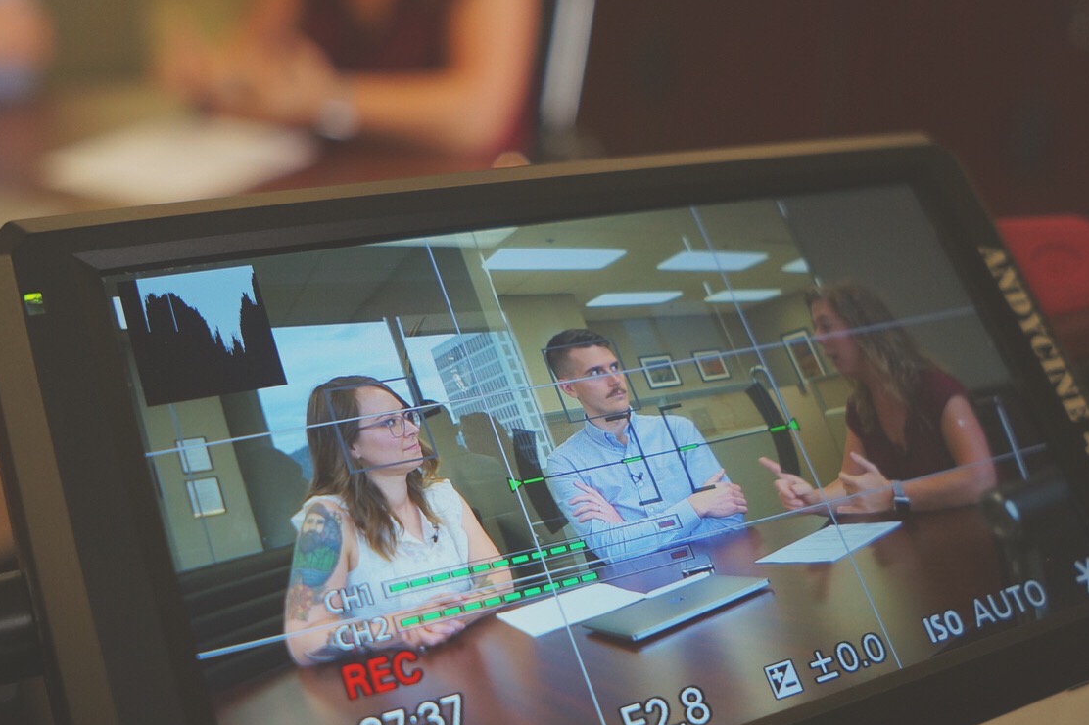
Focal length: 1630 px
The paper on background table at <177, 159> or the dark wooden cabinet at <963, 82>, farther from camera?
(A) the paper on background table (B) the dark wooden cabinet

(B)

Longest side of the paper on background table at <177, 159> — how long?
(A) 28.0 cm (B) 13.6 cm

(A)

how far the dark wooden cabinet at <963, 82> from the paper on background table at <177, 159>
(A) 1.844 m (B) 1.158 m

(B)

